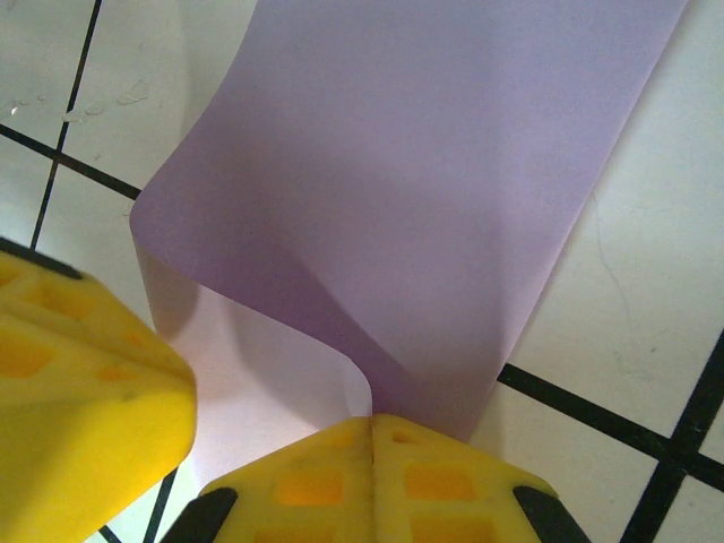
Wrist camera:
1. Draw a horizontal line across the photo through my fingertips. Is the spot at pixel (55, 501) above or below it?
In the photo, the spot at pixel (55, 501) is below the fingertips.
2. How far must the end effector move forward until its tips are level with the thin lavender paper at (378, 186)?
3 centimeters from the fingertips.
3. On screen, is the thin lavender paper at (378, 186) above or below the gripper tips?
The thin lavender paper at (378, 186) appears above the gripper tips in the picture.
